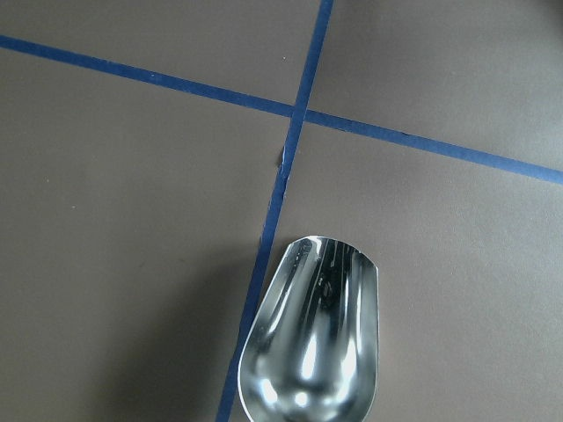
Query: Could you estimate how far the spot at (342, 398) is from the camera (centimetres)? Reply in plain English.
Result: The range from the camera to the spot at (342, 398) is 29 centimetres.
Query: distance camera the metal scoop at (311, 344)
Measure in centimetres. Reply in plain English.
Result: The camera sees the metal scoop at (311, 344) at a depth of 30 centimetres.
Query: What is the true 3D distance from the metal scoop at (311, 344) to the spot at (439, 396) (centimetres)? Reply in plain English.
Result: Going straight from the metal scoop at (311, 344) to the spot at (439, 396) covers 12 centimetres.
